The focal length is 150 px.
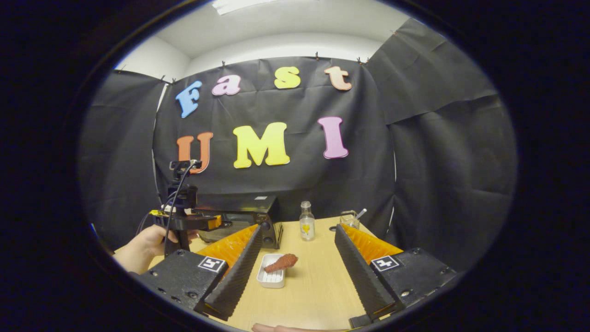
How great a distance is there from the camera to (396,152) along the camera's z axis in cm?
79.7

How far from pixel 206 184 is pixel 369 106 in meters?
1.272

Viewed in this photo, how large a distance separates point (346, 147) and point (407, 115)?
0.475 meters

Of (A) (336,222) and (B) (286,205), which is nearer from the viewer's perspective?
(A) (336,222)

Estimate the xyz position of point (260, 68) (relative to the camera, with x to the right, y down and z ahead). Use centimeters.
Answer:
(-28.3, -90.1, 88.9)

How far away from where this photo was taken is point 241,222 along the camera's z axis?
1.583ft

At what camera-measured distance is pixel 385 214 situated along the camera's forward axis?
84.1cm

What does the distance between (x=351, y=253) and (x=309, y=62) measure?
52.50 inches

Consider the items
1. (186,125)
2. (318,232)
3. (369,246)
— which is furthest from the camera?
(186,125)

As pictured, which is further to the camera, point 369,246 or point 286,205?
point 286,205

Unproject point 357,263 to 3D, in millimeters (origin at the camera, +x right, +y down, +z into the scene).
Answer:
(42, 74, 74)

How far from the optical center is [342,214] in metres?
0.591

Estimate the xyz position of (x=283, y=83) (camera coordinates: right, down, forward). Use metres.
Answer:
(-0.094, -0.690, 0.896)

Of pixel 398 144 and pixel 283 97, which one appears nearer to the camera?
pixel 398 144

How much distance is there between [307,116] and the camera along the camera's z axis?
889 millimetres

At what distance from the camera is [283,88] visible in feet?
2.936

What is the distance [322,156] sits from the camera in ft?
2.884

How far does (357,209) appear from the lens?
2.868 feet

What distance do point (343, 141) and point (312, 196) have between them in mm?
426

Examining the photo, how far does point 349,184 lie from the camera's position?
88.0 centimetres

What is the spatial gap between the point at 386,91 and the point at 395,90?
0.319ft

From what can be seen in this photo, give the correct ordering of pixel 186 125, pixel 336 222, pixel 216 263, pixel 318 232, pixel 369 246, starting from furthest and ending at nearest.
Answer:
pixel 186 125 > pixel 336 222 > pixel 318 232 > pixel 369 246 > pixel 216 263

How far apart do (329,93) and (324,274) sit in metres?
1.110
